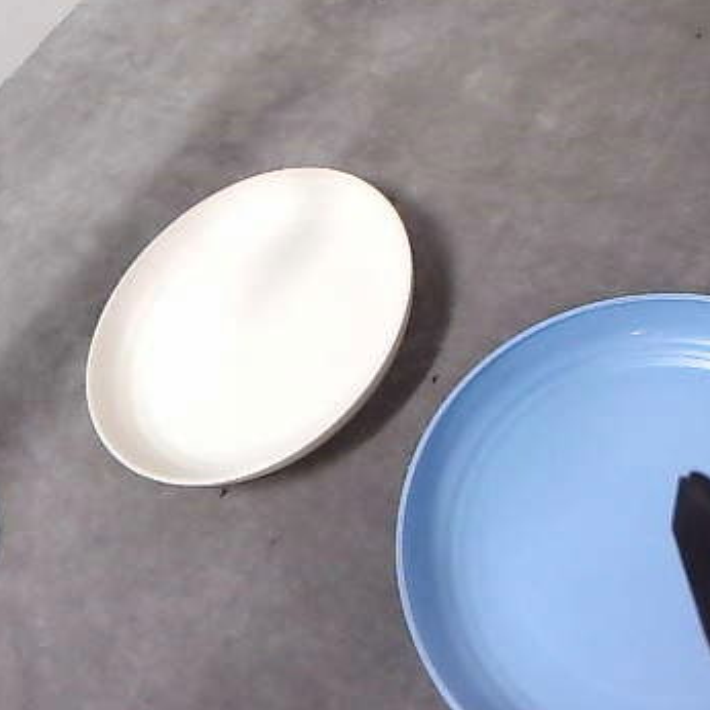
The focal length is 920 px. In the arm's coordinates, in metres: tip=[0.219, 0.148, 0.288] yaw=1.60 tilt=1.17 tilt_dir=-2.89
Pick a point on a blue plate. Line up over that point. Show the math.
Blue plate: at (544, 587)
Where the gripper would land: below the picture
Offset right in the picture: about -0.034 m
Offset up in the picture: about 0.096 m
Picture right, in the arm's axes = (cos(yaw), sin(yaw)) = (cos(1.60), sin(1.60)) = (-0.029, 1.000)
Picture up, in the arm's axes = (-sin(yaw), cos(yaw)) = (-1.000, -0.029)
Move = offset right * picture right + offset up * picture up = -0.034 * (-0.029, 1.000) + 0.096 * (-1.000, -0.029) = (-0.095, -0.037) m
Goal = tip + move = (0.219, 0.148) + (-0.095, -0.037) = (0.124, 0.111) m
Distance to move = sqrt((-0.095)^2 + (-0.037)^2) = 0.102 m
Lined up already (within 0.02 m)? 0.102 >= 0.02, so no
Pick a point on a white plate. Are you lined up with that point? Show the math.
White plate: at (251, 327)
Where the gripper would land: below the picture
Offset right in the picture: about -0.173 m
Offset up in the picture: about 0.269 m
Picture right, in the arm's axes = (cos(yaw), sin(yaw)) = (cos(1.60), sin(1.60)) = (-0.029, 1.000)
Picture up, in the arm's axes = (-sin(yaw), cos(yaw)) = (-1.000, -0.029)
Move = offset right * picture right + offset up * picture up = -0.173 * (-0.029, 1.000) + 0.269 * (-1.000, -0.029) = (-0.264, -0.181) m
Goal = tip + move = (0.219, 0.148) + (-0.264, -0.181) = (-0.045, -0.033) m
Distance to move = sqrt((-0.264)^2 + (-0.181)^2) = 0.320 m
Lined up (within 0.02 m)? 0.320 >= 0.02, so no
